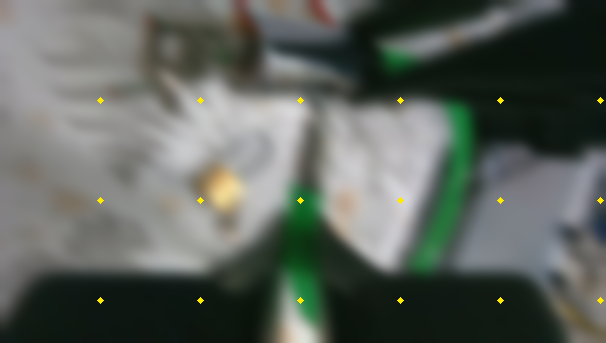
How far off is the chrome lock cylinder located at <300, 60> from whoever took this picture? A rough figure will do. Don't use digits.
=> eight centimetres
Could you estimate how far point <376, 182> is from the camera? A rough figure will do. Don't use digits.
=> thirty-four centimetres
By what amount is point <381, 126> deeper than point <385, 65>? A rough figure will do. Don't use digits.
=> twenty-two centimetres
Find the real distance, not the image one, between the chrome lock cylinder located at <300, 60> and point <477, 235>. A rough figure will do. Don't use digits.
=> forty-nine centimetres
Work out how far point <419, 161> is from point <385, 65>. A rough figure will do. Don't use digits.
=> twenty-nine centimetres
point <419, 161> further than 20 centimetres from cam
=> yes
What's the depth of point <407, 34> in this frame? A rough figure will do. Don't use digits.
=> eleven centimetres
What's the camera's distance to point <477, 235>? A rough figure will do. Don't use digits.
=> forty-seven centimetres
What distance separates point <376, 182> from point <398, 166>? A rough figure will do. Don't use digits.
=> four centimetres
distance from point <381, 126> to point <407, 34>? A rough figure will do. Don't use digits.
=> twenty-three centimetres
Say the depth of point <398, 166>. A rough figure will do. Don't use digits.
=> thirty-five centimetres
